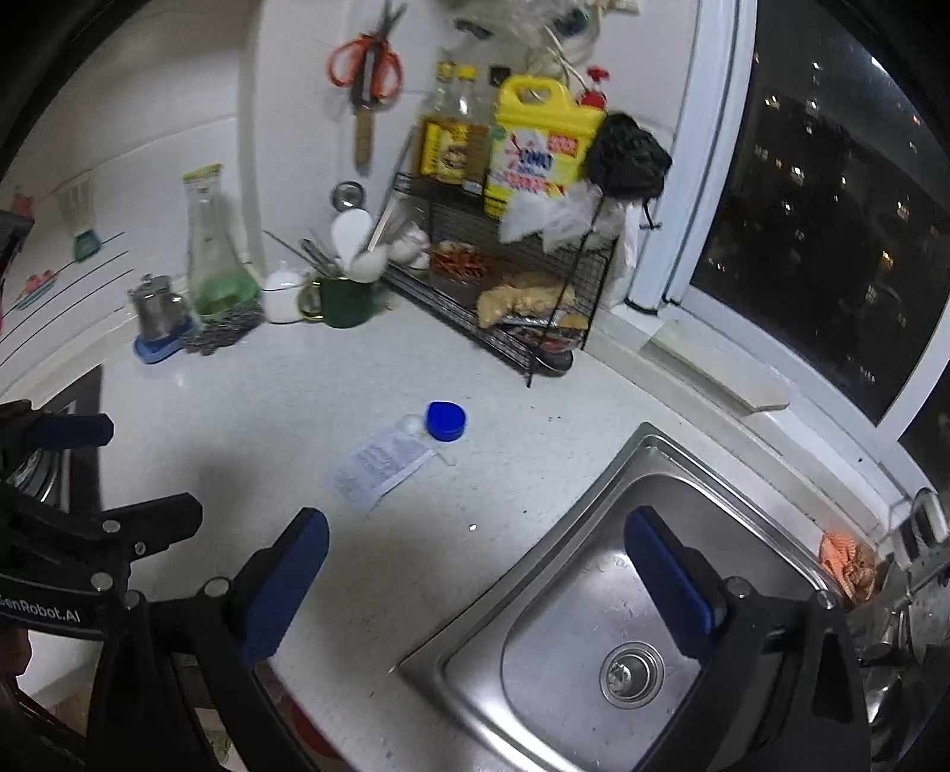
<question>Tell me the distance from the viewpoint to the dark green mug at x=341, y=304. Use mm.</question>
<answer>473 mm</answer>
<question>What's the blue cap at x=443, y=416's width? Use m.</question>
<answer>0.040 m</answer>
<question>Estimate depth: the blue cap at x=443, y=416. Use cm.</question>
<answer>37.3 cm</answer>
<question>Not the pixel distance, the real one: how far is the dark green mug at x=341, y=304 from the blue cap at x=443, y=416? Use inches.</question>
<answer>9.6 in</answer>
